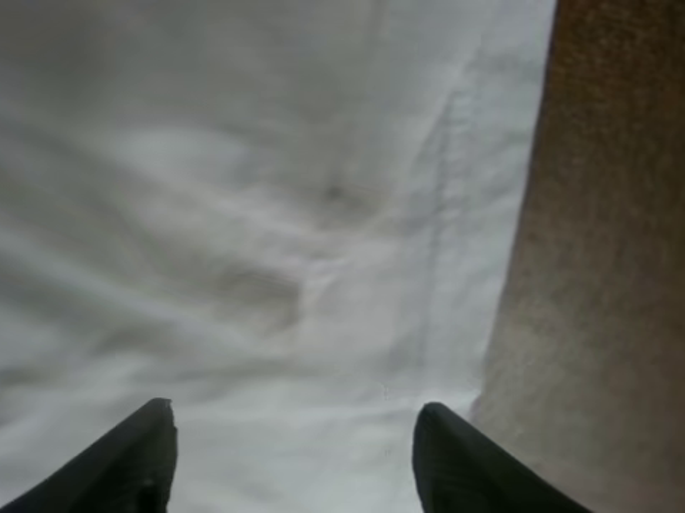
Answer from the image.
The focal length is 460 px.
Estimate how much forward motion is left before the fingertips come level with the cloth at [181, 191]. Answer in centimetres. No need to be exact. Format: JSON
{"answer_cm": 5}
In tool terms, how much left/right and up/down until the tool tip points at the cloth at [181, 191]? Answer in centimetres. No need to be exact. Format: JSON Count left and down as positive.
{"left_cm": 3, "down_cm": -3}
